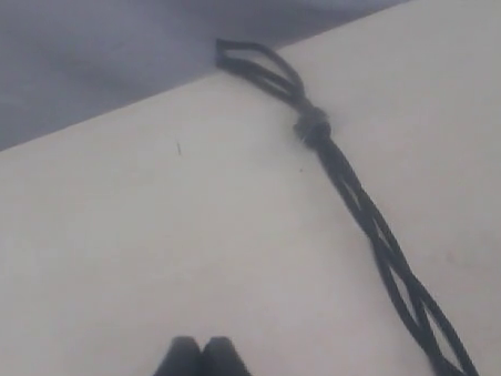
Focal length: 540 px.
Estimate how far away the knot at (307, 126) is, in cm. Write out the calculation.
Real span ≈ 3.4 cm
Endpoints: (298, 136), (323, 111)
Span in the image = √((323 - 298)² + (136 - 111)²) = 35 px
Depth = focal length · real span / span in the image = 540 · 3.4 / 35 = 52.5 cm
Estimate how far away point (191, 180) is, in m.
0.502
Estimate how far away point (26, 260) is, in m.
0.472
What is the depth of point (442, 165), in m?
0.466
